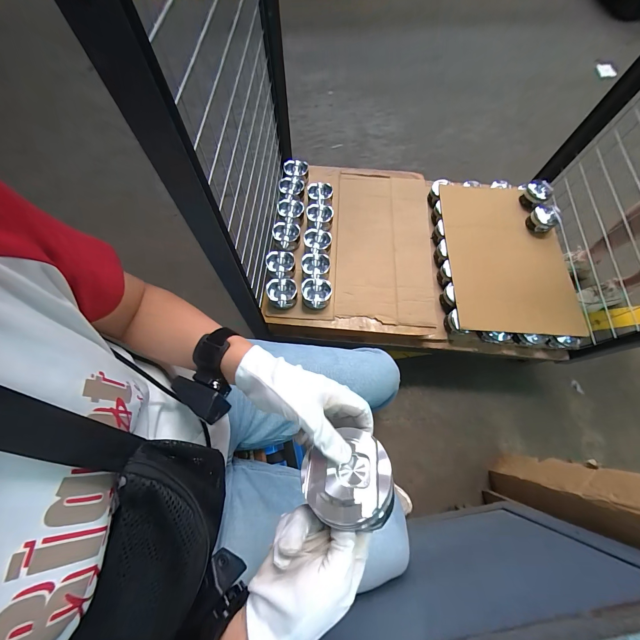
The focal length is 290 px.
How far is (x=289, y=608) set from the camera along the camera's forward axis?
0.22 m

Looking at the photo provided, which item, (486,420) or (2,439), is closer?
(2,439)

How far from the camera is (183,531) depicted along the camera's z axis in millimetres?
226

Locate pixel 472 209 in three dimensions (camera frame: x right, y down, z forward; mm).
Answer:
(537, -389, 1010)

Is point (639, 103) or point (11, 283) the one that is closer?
point (11, 283)

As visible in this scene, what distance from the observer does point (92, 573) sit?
20.2 centimetres

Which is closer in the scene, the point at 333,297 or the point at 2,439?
the point at 2,439

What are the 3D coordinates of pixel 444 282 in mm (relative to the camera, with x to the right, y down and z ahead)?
(406, -123, 937)

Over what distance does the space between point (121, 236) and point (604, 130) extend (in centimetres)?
132.4

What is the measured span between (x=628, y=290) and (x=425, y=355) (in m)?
0.77

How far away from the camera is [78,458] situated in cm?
18.4

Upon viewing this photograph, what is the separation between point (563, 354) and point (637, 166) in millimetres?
583

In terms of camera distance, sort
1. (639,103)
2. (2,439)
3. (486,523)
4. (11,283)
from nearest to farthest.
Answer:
(2,439) < (11,283) < (486,523) < (639,103)

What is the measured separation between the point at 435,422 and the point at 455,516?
0.34 m

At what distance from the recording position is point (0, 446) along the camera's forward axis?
6.01 inches

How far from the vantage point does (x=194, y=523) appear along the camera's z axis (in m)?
0.23

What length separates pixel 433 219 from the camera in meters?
1.07

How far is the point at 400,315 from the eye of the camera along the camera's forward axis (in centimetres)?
83.0

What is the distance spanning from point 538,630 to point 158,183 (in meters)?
0.65

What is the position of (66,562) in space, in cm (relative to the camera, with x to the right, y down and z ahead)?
(-16.6, 15.9, 18.8)

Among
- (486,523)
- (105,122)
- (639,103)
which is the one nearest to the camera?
(105,122)

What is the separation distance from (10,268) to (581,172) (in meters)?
1.37

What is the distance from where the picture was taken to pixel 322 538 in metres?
0.27
